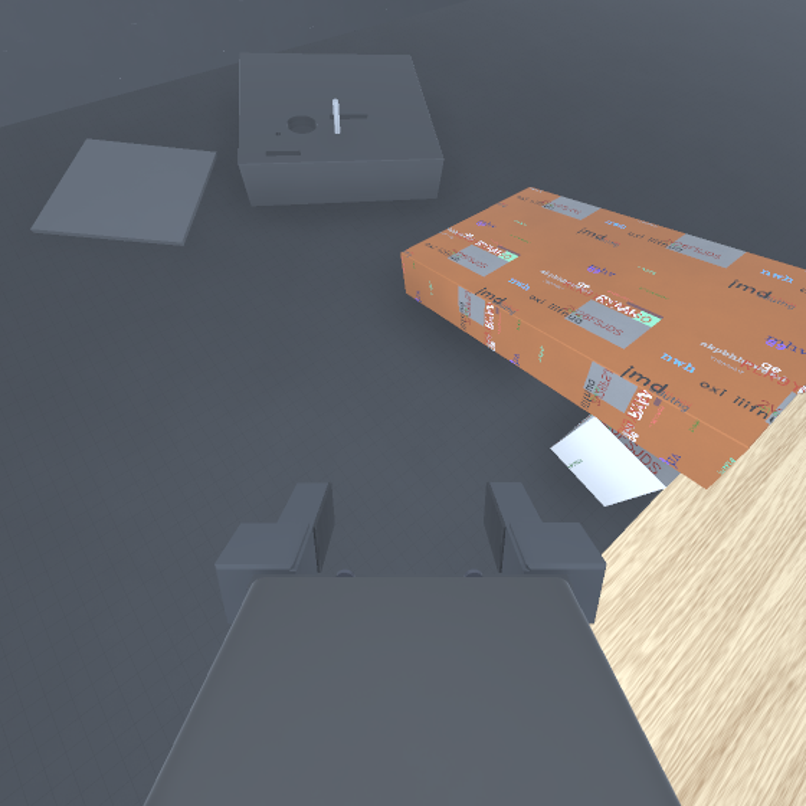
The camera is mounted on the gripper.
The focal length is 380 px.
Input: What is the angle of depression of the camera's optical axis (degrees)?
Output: 65
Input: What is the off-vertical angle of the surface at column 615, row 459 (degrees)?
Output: 0
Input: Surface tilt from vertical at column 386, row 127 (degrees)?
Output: 90
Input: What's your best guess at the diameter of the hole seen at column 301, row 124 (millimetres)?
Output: 24
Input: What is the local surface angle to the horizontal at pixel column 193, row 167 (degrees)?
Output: 0
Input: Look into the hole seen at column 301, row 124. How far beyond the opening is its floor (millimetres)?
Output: 8
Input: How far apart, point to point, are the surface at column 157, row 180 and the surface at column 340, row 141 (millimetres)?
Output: 155
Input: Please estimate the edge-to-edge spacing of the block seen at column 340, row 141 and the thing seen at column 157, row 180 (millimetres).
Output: 28
